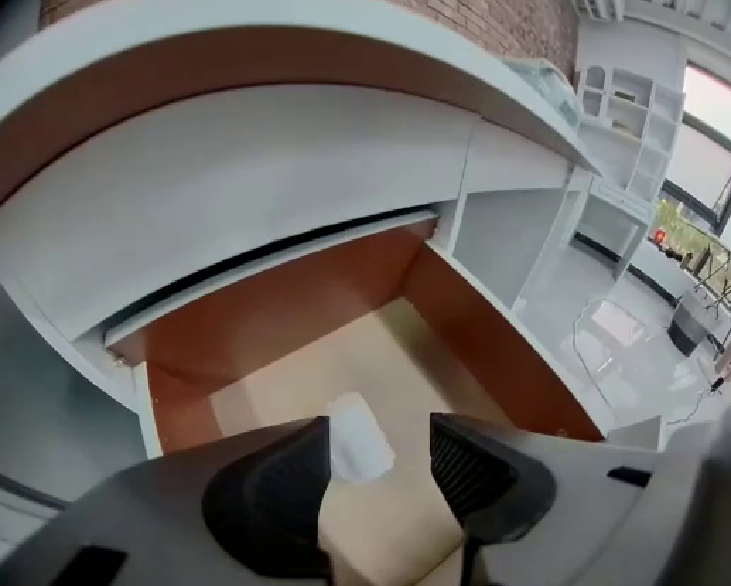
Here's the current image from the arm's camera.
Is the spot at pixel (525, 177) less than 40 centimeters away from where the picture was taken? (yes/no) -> Yes.
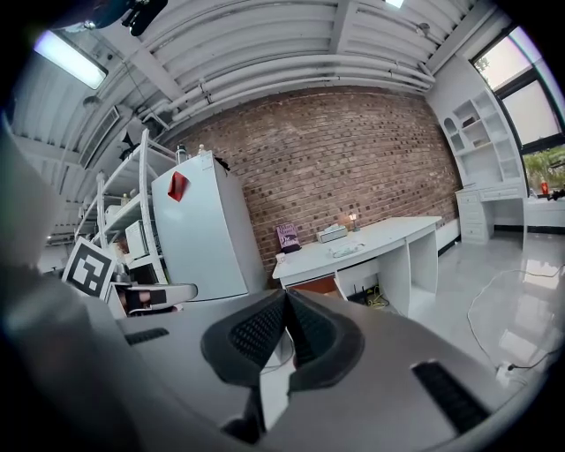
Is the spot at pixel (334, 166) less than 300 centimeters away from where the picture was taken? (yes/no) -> Yes.
